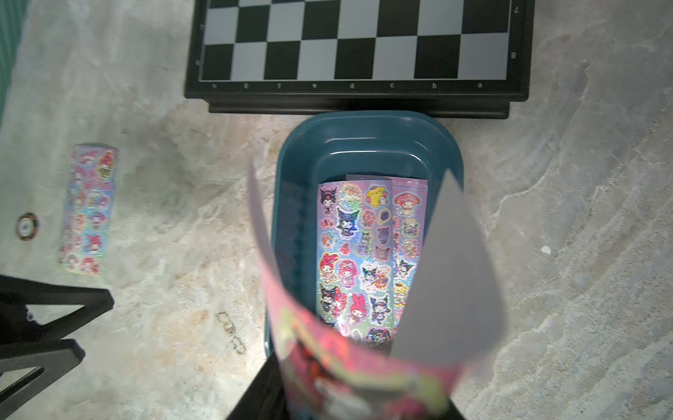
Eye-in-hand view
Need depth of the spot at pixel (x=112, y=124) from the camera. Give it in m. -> Approximately 0.359 m.
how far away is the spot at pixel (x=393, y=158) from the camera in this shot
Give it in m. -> It's roughly 0.276 m from the lens.
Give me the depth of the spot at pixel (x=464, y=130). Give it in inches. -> Maybe 10.5 in.
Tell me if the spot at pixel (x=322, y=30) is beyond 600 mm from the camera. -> No.
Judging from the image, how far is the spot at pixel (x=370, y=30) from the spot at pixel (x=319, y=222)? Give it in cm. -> It's about 19.5 cm.
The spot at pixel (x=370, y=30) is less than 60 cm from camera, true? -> Yes.
